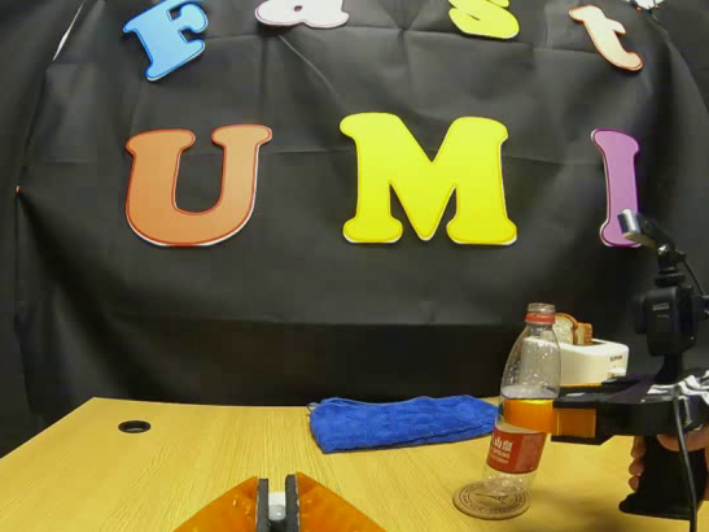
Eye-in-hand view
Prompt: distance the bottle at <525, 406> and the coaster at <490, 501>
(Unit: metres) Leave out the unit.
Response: 0.157

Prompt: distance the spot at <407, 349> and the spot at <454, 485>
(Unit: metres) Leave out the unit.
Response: 0.352

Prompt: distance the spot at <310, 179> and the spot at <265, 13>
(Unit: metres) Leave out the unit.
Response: 0.567

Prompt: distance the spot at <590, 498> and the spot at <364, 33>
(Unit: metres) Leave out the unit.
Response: 1.094

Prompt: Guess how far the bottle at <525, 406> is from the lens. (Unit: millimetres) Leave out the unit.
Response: 345

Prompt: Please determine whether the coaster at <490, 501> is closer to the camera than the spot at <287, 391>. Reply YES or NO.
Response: YES

